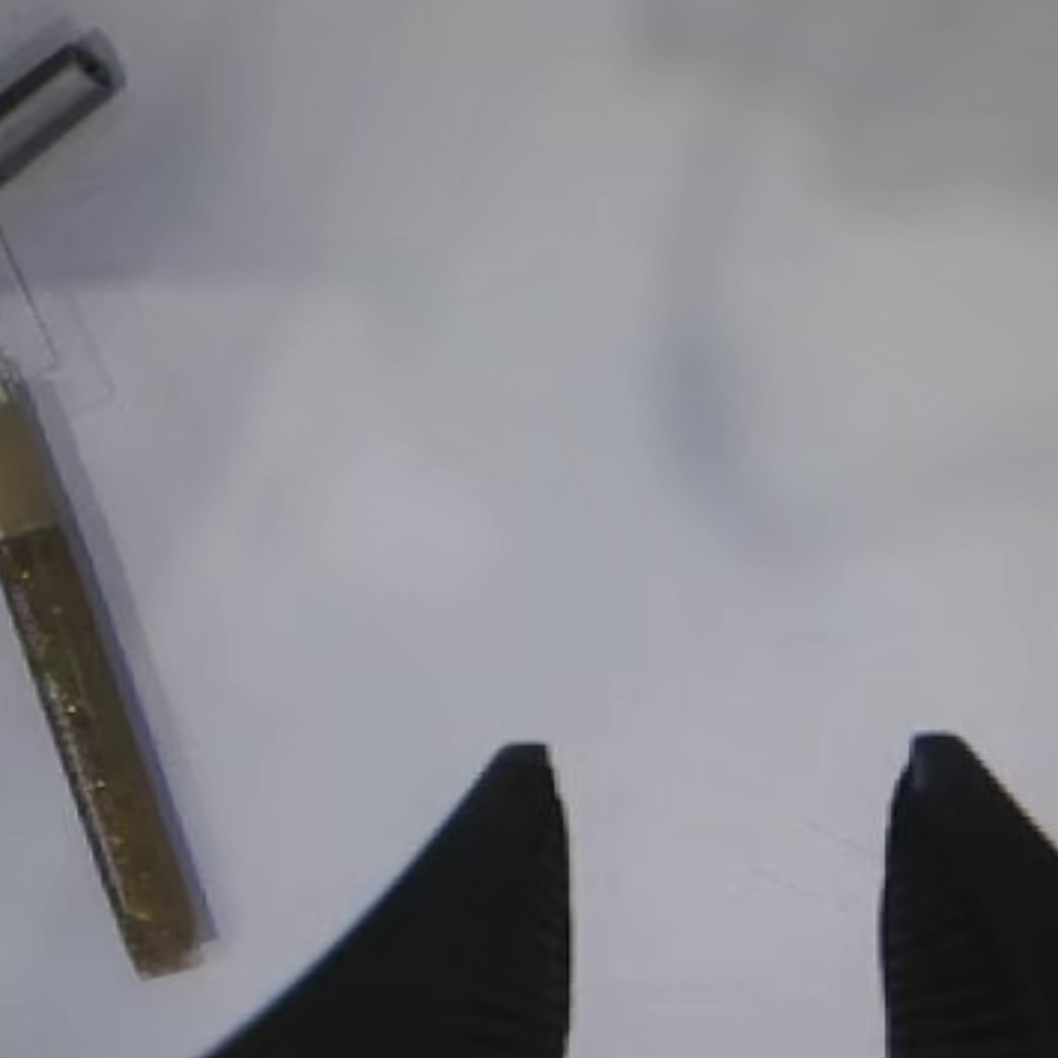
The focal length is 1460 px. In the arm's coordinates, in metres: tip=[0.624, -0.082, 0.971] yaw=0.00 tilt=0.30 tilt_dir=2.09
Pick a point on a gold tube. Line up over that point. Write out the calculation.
Gold tube: pixel (84, 713)
Where the gripper would land: (832, 458)
Error right in the picture ≈ -0.154 m
Error up in the picture ≈ -0.055 m
Picture right, in the arm's axes = (cos(yaw), sin(yaw)) = (cos(0.00), sin(0.00)) = (1.000, 0.000)
Picture up, in the arm's axes = (-sin(yaw), cos(yaw)) = (0.000, 1.000)
Move = error right × picture right + error up × picture up = -0.154 × (1.000, 0.000) + (-0.055) × (0.000, 1.000) = (-0.154, -0.055) m
Target = tip + move = (0.624, -0.082) + (-0.154, -0.055) = (0.470, -0.137) m
Length of the move = √((-0.154)² + (-0.055)²) = 0.164 m
Already lined up (within 0.02 m)? 0.164 ≥ 0.02, so no
